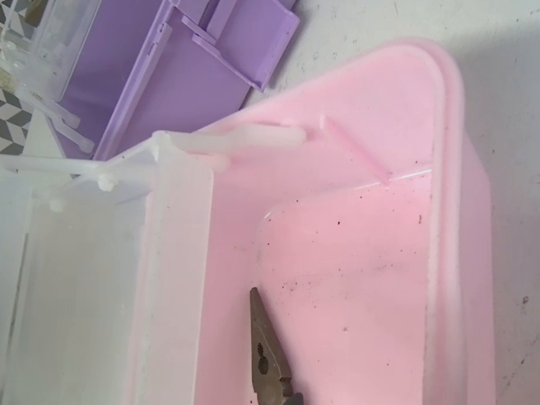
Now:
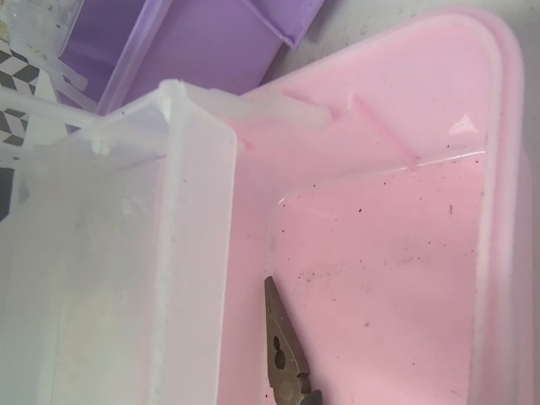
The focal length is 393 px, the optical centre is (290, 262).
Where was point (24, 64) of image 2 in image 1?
[18, 110]
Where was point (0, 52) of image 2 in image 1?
out of view
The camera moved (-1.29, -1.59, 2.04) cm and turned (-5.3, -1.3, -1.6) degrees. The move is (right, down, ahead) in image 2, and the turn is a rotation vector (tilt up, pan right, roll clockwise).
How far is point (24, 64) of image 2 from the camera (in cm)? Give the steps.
Match in image 1: (18, 110)
Lens distortion: small, but non-square pixels can throw off triangulation
Depth ~ 58.3 cm
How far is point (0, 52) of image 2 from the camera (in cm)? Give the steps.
Match in image 1: out of view, so can't triangulate
Depth ~ 56.0 cm
